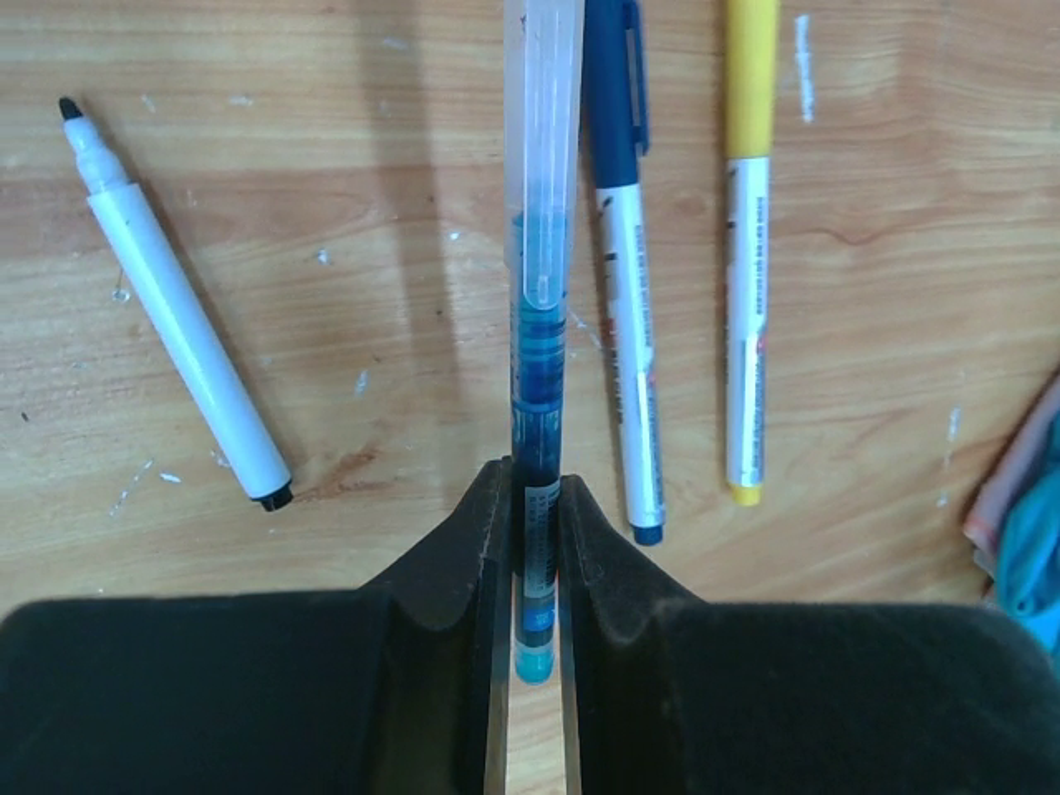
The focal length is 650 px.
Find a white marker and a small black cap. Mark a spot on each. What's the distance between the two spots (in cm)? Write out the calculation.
White marker: at (120, 206), depth ≈ 11.6 cm
Small black cap: at (282, 497), depth ≈ 14.3 cm
Offset in the image plane ≈ 6.0 cm
Depth offset = 14.3 − 11.6 = 2.7 cm
Distance = √(offset in the image plane² + depth offset²) = √(6.0² + 2.7²) = 6.6 cm
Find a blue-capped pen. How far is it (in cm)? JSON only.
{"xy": [613, 67], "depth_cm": 14.0}
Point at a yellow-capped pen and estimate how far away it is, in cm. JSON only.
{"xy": [741, 153], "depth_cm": 16.1}
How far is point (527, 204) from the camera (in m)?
0.099
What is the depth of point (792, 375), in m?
0.199
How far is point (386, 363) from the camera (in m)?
0.151
